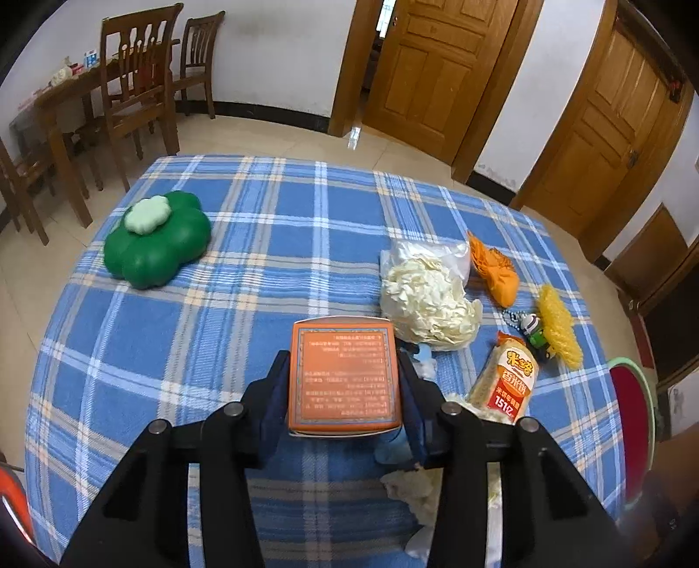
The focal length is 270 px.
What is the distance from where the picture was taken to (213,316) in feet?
0.514

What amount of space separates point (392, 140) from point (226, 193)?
1.889m

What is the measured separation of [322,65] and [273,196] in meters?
1.646

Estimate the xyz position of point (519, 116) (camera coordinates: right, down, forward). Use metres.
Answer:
(1.010, -1.008, 1.077)

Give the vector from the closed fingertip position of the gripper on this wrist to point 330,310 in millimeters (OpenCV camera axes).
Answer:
(-10, -21, 46)

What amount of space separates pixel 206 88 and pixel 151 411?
86.62 inches

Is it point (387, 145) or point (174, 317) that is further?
point (387, 145)

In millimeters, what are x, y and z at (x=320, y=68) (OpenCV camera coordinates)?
(-160, -1382, 1259)

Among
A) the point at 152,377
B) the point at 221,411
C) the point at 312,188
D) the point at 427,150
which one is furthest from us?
the point at 427,150

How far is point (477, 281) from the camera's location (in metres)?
0.221

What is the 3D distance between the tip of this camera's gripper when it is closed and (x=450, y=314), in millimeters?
64

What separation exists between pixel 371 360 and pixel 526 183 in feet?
6.177

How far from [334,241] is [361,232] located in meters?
0.029

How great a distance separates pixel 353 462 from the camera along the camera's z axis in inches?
4.82

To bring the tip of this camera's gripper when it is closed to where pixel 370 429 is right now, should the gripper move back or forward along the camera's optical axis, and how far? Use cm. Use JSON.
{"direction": "back", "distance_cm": 4.2}

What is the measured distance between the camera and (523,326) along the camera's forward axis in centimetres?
19.1

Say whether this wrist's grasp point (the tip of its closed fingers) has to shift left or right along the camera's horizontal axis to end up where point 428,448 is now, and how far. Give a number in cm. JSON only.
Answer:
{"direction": "right", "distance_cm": 2.3}

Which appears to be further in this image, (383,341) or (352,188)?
(352,188)

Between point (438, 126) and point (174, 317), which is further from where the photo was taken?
point (438, 126)

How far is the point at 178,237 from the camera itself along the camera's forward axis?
161 millimetres

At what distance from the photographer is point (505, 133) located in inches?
47.34

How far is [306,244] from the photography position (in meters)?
0.207

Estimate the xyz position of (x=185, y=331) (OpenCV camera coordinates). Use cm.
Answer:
(-10.2, 2.7, 14.6)

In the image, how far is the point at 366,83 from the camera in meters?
1.676

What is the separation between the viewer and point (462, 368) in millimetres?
168

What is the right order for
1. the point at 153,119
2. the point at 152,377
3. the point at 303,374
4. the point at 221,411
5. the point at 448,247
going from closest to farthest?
the point at 221,411 → the point at 303,374 → the point at 152,377 → the point at 448,247 → the point at 153,119

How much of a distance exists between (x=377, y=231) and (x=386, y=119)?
194.2 cm
